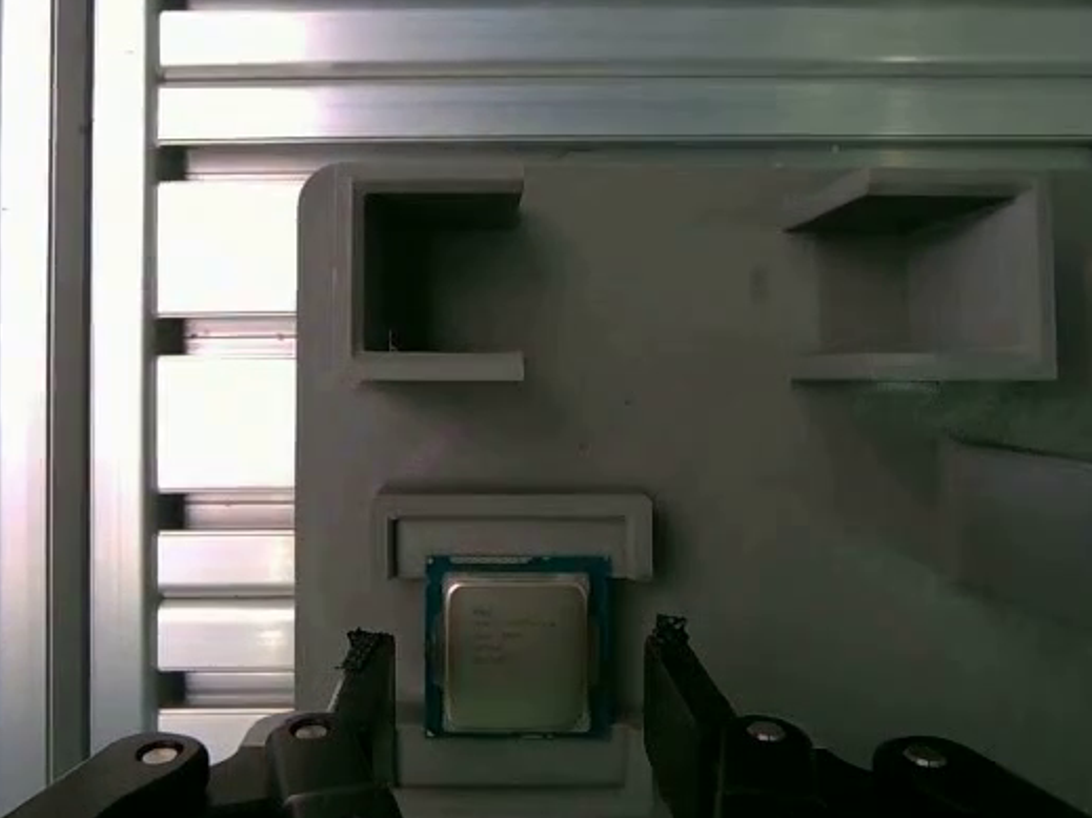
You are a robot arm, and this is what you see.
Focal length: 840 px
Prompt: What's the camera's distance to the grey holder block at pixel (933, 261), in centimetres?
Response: Around 17.2 centimetres

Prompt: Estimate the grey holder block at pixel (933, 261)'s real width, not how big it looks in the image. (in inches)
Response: Around 1.8 inches

